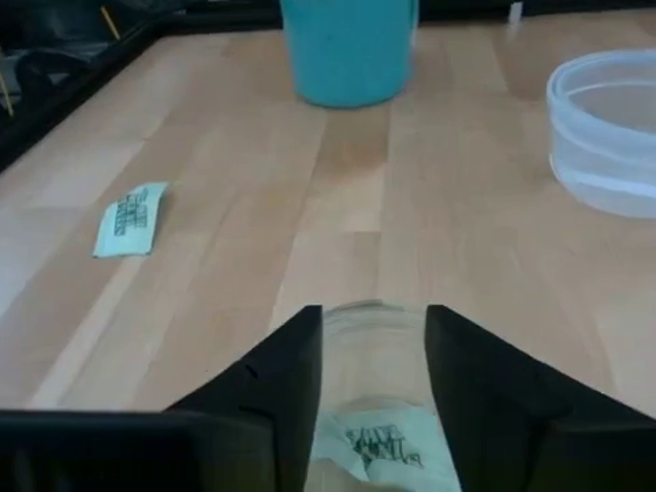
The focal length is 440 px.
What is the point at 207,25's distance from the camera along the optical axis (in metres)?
0.536

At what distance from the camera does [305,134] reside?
331mm

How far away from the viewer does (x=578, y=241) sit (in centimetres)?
22.6

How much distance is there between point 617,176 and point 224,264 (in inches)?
8.04

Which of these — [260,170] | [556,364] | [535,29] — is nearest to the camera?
[556,364]

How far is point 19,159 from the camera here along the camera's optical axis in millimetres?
342

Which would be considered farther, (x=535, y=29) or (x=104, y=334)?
(x=535, y=29)

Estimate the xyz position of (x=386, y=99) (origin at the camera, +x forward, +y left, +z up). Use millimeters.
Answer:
(357, -46, 118)

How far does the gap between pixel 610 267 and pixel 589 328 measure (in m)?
0.042

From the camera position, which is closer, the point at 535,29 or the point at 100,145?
the point at 100,145

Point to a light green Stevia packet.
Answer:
(375, 448)

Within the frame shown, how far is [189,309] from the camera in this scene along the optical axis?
214 millimetres

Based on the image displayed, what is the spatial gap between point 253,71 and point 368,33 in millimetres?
157

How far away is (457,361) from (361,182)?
0.207m

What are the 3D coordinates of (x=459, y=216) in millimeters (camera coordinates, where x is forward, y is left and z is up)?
(249, -74, 16)

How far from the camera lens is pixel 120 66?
18.40 inches

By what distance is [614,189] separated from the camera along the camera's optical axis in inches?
8.95

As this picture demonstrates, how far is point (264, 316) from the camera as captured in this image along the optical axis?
0.680ft
